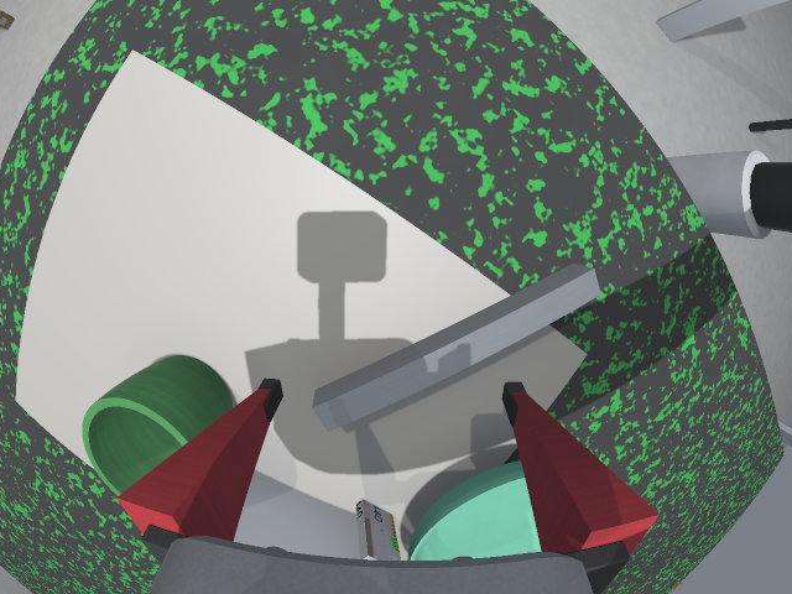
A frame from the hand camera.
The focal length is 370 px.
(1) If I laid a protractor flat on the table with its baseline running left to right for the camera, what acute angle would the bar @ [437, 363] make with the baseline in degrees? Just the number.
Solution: 25
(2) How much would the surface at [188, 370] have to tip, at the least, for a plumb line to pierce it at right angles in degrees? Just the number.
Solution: 82
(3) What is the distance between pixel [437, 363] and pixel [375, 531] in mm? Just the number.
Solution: 134
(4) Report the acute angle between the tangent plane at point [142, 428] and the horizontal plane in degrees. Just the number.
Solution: 83
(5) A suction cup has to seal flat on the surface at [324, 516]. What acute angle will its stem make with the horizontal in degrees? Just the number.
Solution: 0
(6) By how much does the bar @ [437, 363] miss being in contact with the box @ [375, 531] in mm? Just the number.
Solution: 81
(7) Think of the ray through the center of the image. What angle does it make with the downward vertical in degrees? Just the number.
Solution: 14
